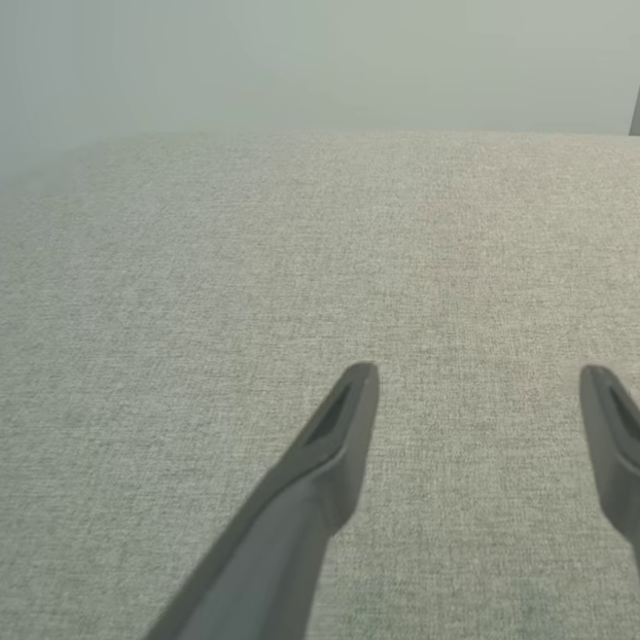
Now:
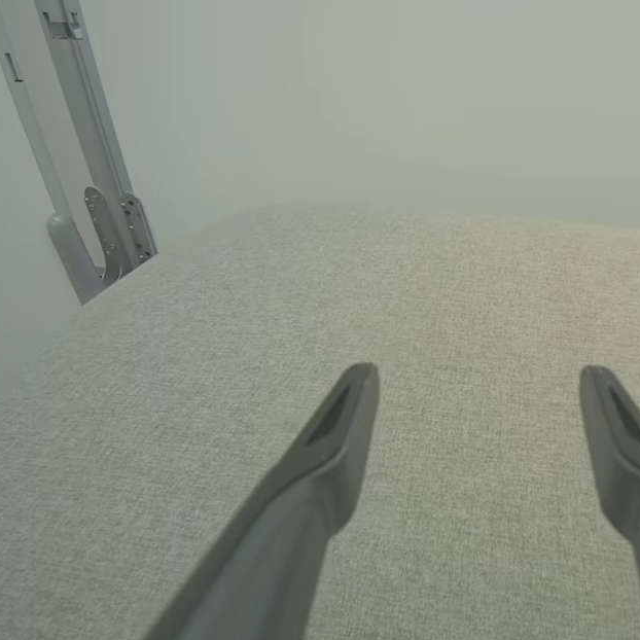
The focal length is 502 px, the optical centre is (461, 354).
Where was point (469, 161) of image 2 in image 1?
[358, 72]
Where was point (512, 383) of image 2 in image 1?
[373, 330]
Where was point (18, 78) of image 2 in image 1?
out of view
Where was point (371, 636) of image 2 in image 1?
out of view
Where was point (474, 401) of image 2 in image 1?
[322, 360]
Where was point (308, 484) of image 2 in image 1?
on the gripper
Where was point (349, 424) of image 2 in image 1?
on the gripper
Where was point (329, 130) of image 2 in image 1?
[188, 46]
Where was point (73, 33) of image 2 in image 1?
out of view
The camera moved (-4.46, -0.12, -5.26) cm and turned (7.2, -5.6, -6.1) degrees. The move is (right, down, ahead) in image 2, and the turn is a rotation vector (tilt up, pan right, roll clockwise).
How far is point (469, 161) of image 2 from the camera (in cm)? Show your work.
Same point in image 1: (358, 72)
Lens distortion: small
Without the rotation = (358, 72) rotated by (-7.2, 5.6, 6.1) degrees = (438, 147)
Shift in x = 438 − 469 = -31 px
Pixels from centre = 438 − 461 = -23 px
Depth = (focal length × move right − pixels from centre × move ahead) / shift = (502 × (-4.46) − (-23) × (-5.26)) / (-31) = (-2238.92 − 120.98) / (-31) = -2359.9 / (-31) = 76.1 cm
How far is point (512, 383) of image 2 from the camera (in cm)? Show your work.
Same point in image 1: (373, 330)
Lens distortion: small
Without the rotation = (373, 330) rotated by (-7.2, 5.6, 6.1) degrees = (422, 386)
Shift in x = 422 − 512 = -90 px
Pixels from centre = 422 − 461 = -39 px
Depth = (focal length × move right − pixels from centre × move ahead) / shift = (502 × (-4.46) − (-39) × (-5.26)) / (-90) = (-2238.92 − 205.14) / (-90) = -2444.06 / (-90) = 27.2 cm
